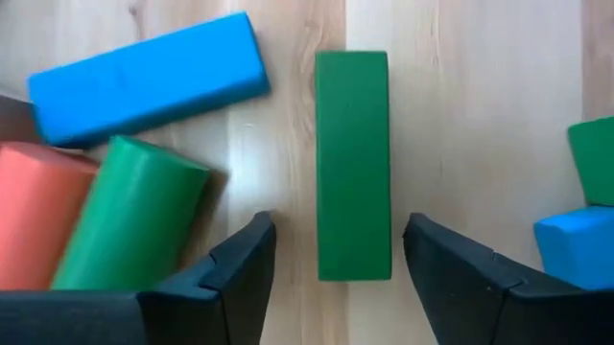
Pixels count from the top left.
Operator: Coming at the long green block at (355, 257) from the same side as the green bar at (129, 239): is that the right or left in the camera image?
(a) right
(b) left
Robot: b
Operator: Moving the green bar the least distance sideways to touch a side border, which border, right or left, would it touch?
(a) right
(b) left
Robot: b
